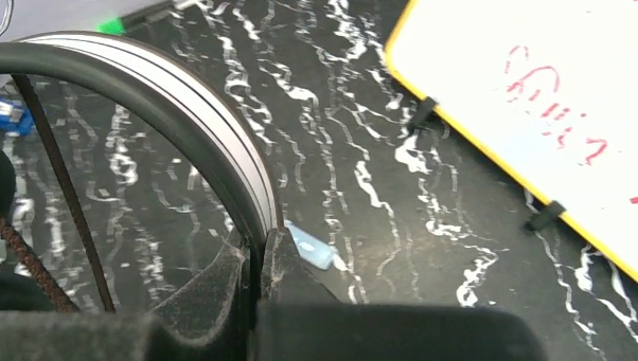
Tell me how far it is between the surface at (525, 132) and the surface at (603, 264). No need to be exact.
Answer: 0.14 meters
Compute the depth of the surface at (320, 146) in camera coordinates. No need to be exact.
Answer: 0.50 meters
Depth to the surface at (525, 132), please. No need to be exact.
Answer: 0.43 meters
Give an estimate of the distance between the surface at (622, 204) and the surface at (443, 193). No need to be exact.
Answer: 0.15 meters
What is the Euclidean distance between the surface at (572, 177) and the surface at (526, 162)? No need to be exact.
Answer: 0.04 meters
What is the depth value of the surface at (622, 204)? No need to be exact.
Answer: 0.40 meters
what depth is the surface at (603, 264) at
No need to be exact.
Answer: 0.44 meters
